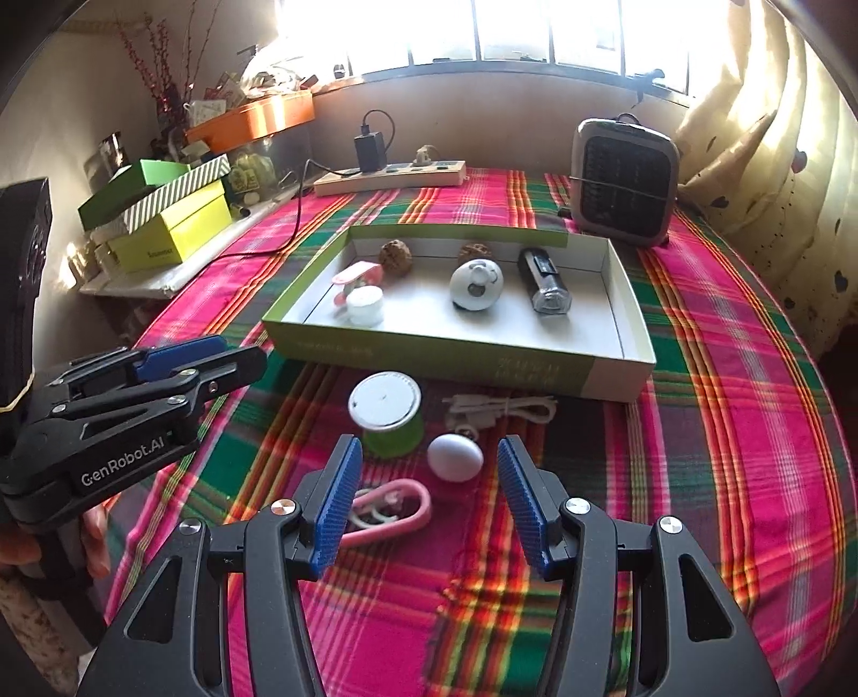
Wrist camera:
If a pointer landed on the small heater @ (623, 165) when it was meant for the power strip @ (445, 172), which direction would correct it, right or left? Left
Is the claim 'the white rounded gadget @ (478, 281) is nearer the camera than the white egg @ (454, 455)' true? No
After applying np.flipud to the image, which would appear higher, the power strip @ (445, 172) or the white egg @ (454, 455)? The white egg
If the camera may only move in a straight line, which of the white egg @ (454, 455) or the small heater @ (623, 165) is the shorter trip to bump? The white egg
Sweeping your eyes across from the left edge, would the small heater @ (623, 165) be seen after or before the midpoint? After
